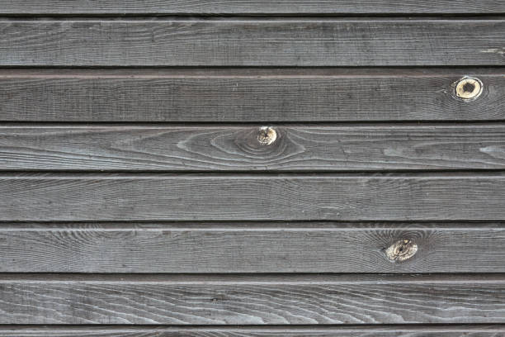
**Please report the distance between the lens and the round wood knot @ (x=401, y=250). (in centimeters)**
111.7 centimetres

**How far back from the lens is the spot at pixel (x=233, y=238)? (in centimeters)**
111.7 centimetres

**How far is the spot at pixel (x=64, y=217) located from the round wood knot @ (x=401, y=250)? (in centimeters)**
56.6 centimetres

